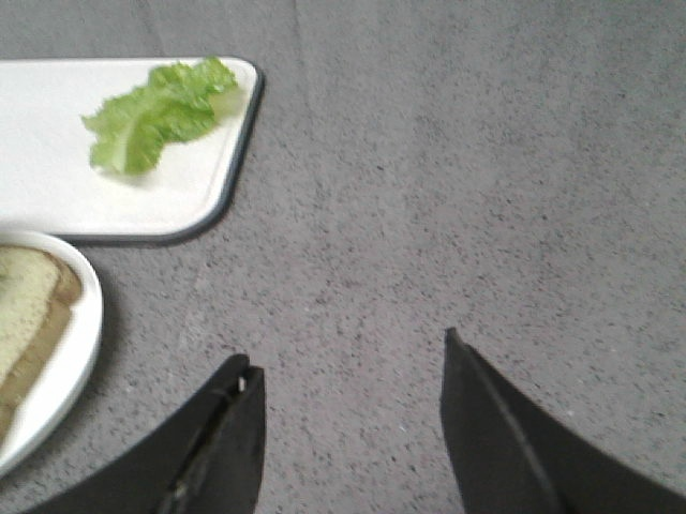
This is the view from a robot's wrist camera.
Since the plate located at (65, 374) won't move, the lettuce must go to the left in the image to meet it.
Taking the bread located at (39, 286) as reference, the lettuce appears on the right side in the photo.
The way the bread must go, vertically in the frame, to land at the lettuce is up.
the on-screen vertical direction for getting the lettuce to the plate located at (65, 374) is down
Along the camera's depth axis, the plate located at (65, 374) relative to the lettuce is closer.
